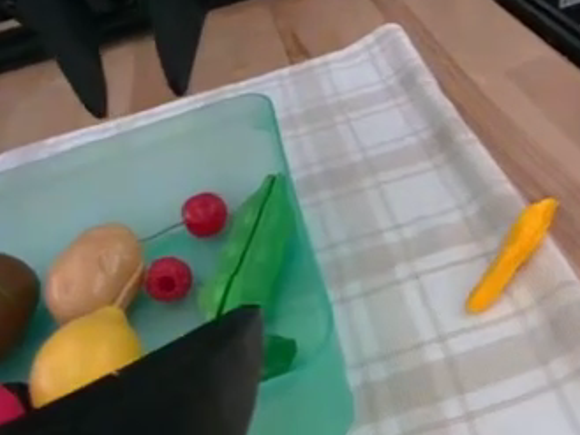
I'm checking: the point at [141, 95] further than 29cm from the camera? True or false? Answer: True
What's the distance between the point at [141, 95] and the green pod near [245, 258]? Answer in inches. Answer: 11.8in
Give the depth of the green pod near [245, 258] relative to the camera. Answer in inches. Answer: 10.6in
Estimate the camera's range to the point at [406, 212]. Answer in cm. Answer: 30.9cm
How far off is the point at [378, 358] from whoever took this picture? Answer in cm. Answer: 24.6cm
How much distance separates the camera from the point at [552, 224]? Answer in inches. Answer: 10.8in
